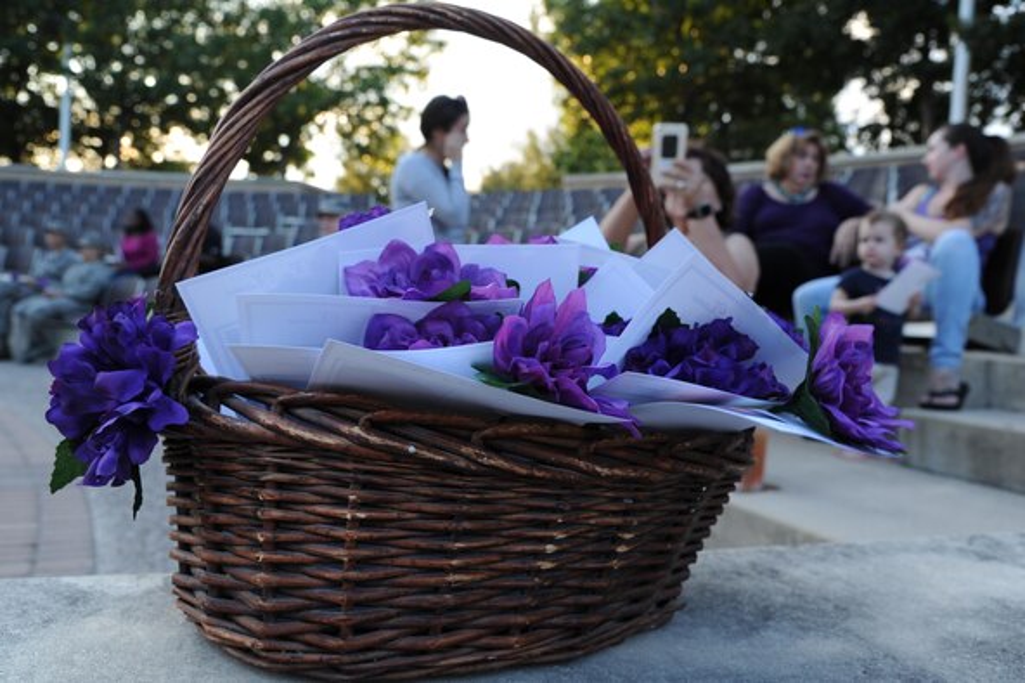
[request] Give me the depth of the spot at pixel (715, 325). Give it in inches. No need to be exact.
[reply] About 89in.
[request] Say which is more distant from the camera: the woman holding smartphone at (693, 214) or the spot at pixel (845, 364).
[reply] The woman holding smartphone at (693, 214).
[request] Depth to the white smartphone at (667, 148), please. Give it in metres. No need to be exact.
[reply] About 4.14m.
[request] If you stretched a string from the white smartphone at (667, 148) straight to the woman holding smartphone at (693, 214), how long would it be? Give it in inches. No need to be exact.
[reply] About 7in.
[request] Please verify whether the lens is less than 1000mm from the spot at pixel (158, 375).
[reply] No.
